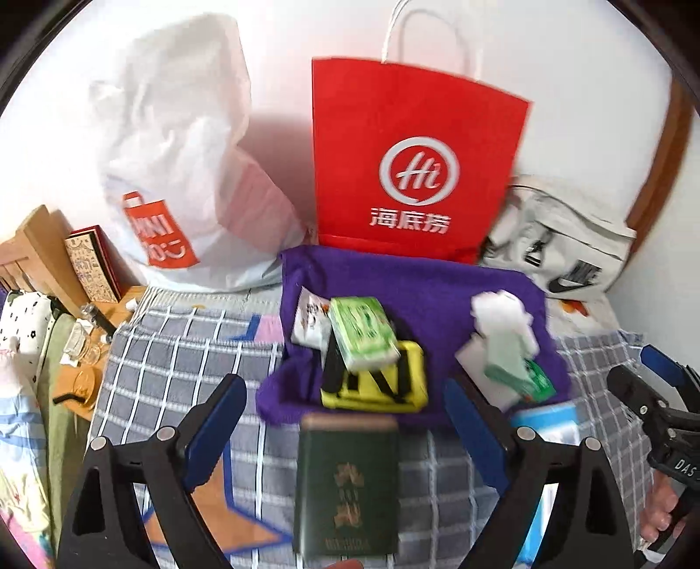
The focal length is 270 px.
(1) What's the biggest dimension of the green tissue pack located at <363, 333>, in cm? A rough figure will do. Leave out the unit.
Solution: 8
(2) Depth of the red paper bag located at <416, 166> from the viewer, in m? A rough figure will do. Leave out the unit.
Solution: 0.25
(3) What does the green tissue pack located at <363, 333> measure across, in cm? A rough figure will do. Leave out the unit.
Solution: 6
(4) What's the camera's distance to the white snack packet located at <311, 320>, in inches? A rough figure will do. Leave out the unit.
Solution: 11
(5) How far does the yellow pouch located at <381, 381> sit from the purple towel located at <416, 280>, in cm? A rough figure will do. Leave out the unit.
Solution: 15
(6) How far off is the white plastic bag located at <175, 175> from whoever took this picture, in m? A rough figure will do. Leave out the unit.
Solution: 0.18
